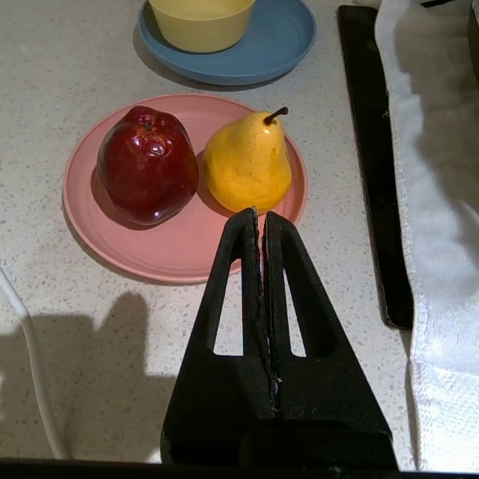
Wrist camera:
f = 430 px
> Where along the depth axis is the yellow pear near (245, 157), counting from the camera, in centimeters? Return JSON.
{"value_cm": 30.8}
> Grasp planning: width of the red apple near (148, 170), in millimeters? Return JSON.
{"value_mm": 74}
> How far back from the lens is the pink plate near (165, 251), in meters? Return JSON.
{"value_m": 0.334}
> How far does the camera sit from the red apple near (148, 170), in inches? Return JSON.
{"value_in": 11.4}
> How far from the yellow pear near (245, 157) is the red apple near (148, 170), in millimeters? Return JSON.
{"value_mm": 71}
